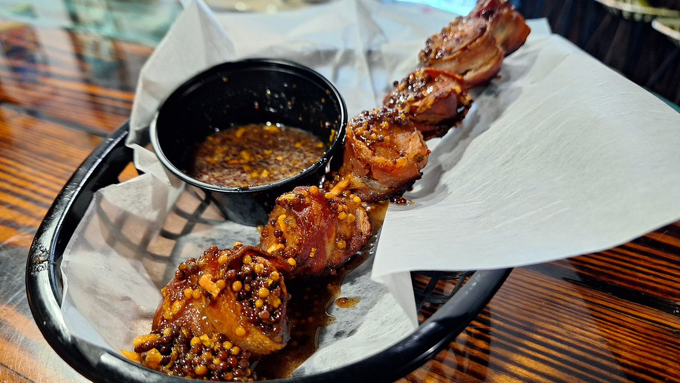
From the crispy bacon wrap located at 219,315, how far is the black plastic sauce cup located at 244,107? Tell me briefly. Looks like 4.1 inches.
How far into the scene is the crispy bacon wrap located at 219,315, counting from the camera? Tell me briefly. Around 4.5 inches.
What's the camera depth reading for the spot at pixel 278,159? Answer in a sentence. It's about 7.1 inches away.
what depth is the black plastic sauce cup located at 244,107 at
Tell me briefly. 7.7 inches, roughly.
